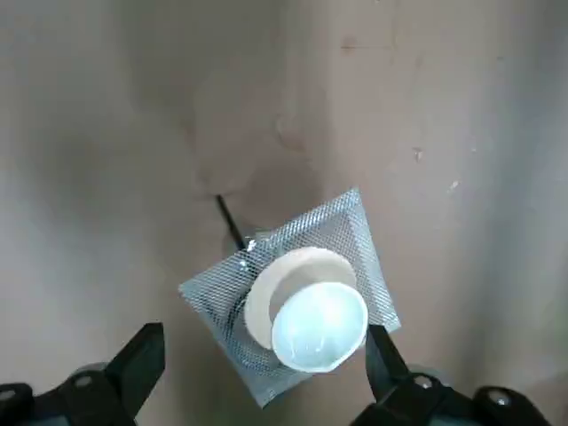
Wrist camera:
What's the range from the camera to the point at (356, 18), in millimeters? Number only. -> 316
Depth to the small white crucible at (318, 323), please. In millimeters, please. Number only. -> 218
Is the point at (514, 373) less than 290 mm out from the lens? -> no
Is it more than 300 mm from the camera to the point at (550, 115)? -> yes
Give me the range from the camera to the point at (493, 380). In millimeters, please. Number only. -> 594
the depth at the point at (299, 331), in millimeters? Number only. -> 217
